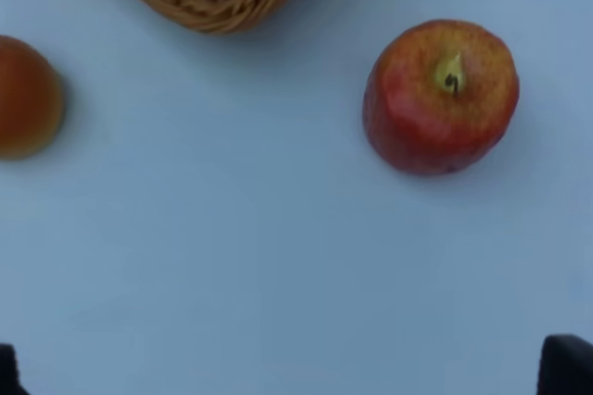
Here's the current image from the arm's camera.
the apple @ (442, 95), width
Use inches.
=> About 2.7 in.
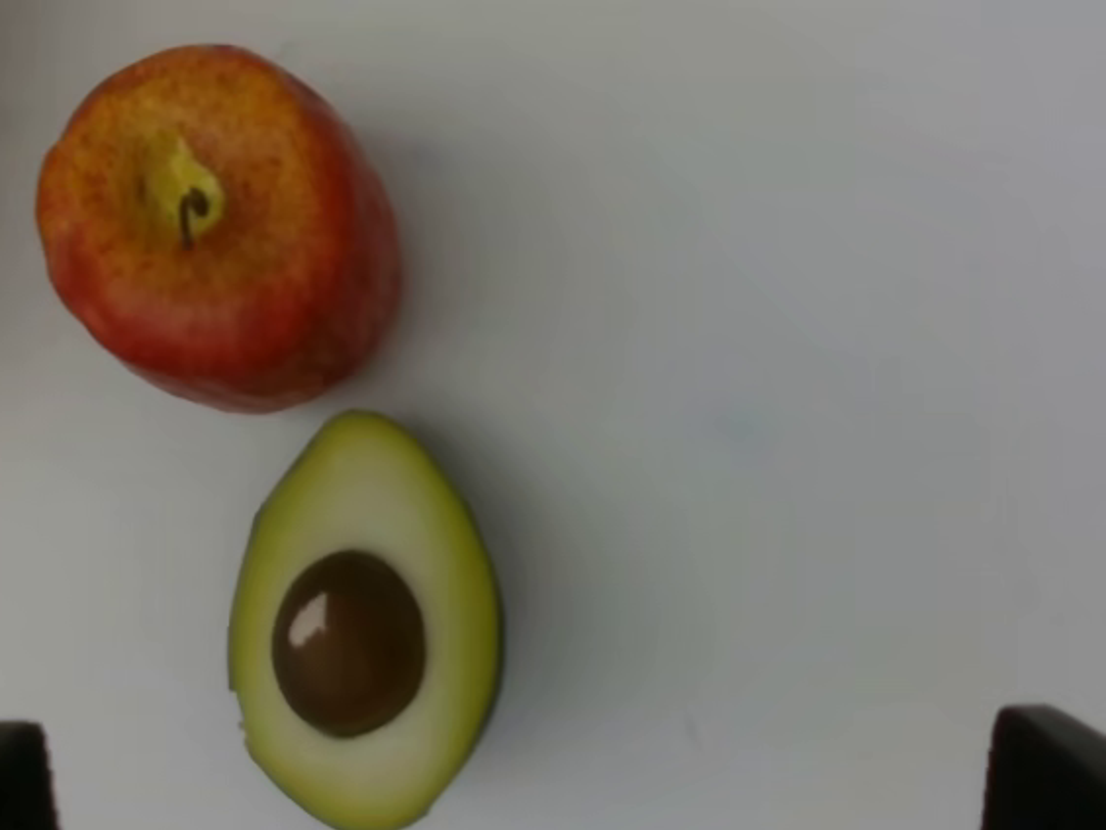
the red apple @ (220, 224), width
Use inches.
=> About 3.3 in.
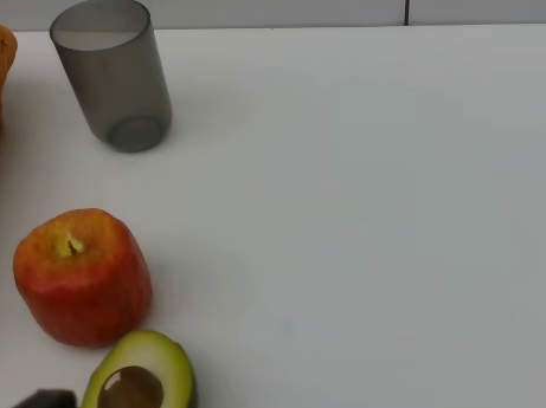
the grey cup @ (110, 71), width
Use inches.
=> About 2.6 in.
